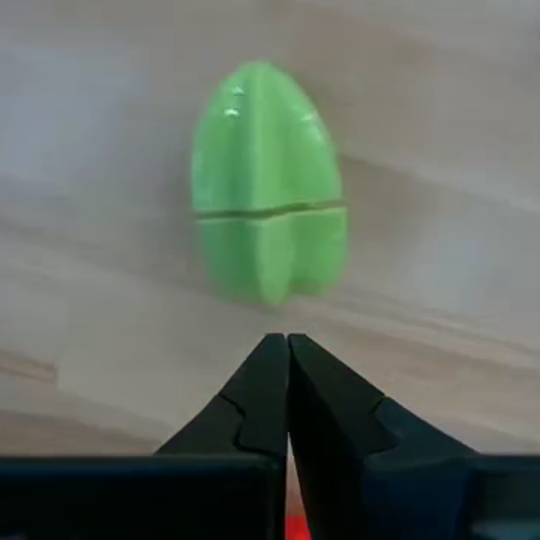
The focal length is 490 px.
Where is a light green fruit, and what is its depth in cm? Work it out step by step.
Pixel: (269, 179)
Opposite edges: (238, 66), (289, 294)
Apparent size = sqrt((289 - 238)^2 + (294 - 66)^2) = 234 px
Real size: about 7.5 cm
Distance = focal length * real size / apparent size = 490 * 7.5 / 234 = 15.7 cm
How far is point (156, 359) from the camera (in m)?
0.218
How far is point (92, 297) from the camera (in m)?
0.211
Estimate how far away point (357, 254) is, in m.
0.197
